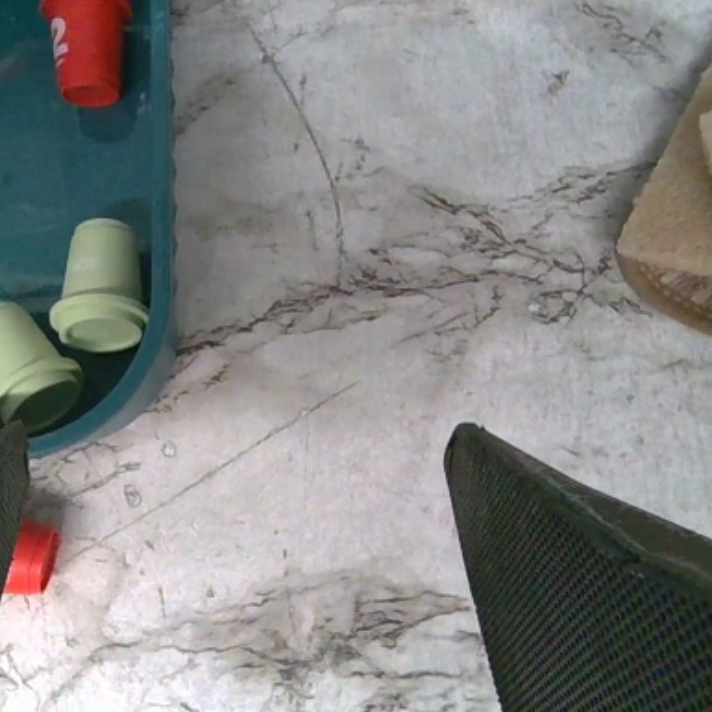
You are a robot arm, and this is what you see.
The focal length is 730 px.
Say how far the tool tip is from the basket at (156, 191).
10.7 cm
